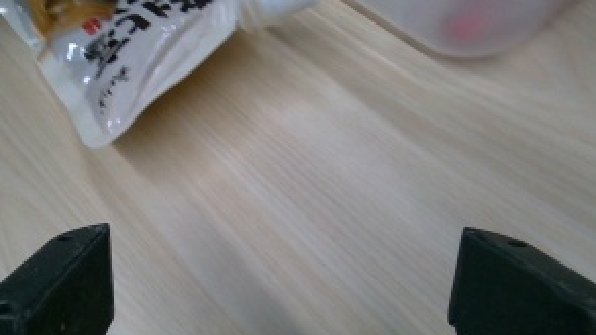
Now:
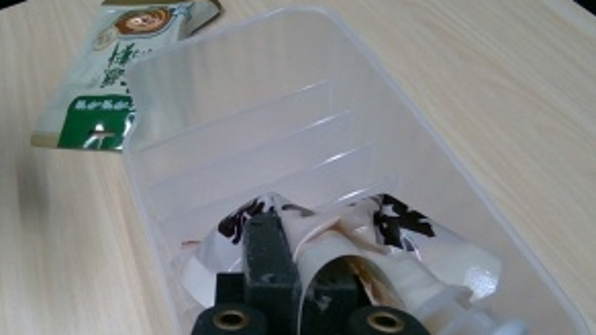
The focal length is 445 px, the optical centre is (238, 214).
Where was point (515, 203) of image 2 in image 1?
out of view
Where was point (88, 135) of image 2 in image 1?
out of view
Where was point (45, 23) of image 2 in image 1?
out of view
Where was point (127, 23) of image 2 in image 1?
out of view
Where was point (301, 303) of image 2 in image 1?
moved
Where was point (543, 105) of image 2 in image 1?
out of view
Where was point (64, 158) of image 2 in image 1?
out of view
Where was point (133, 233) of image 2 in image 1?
out of view
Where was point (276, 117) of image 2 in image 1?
out of view
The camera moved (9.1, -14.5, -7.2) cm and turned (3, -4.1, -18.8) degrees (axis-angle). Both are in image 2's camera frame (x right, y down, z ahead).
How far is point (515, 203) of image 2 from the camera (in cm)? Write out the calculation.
Match in image 1: out of view, so can't triangulate
Depth ≈ 28.3 cm
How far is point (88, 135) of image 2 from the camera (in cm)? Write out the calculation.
Match in image 1: out of view, so can't triangulate
Depth ≈ 35.0 cm
